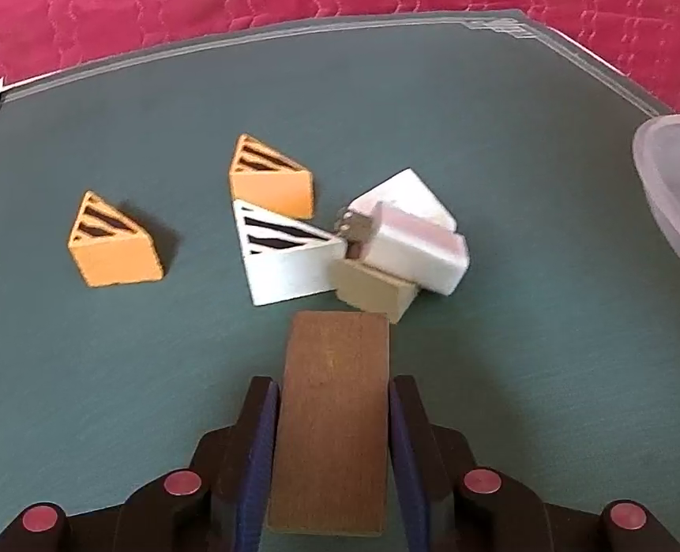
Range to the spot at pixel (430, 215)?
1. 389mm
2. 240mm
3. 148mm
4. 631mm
2.
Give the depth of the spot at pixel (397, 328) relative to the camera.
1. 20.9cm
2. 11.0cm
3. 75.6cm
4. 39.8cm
1.
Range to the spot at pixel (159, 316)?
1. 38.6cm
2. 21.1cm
2.
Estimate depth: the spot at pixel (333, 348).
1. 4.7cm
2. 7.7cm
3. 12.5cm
3.
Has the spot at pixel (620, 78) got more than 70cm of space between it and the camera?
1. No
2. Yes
1.
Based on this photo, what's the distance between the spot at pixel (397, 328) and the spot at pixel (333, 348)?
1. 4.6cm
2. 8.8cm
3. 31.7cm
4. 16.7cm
2.
